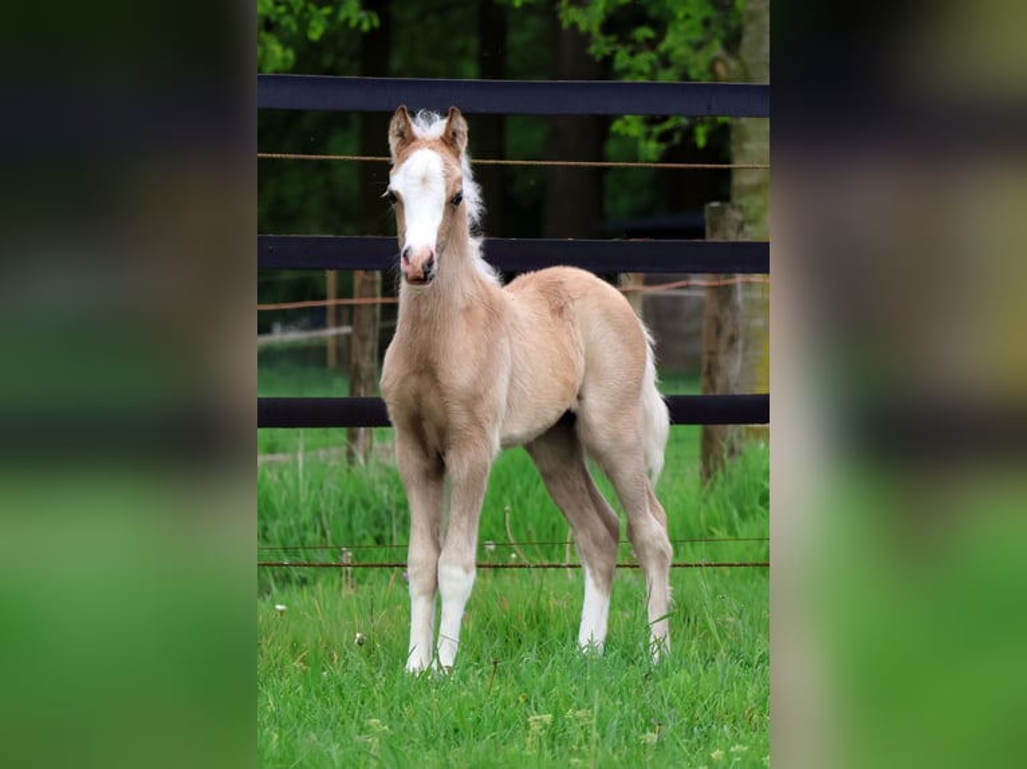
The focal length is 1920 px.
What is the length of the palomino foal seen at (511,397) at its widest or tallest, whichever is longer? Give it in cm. around 123.6 cm
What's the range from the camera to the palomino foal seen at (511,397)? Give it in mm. Roughly 4350 mm from the viewpoint.
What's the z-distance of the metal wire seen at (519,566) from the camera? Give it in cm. Estimated at 486.5 cm.
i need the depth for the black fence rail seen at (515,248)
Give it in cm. I'd say 487.7 cm.
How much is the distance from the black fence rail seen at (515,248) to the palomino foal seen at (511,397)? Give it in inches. Close to 25.4 in.
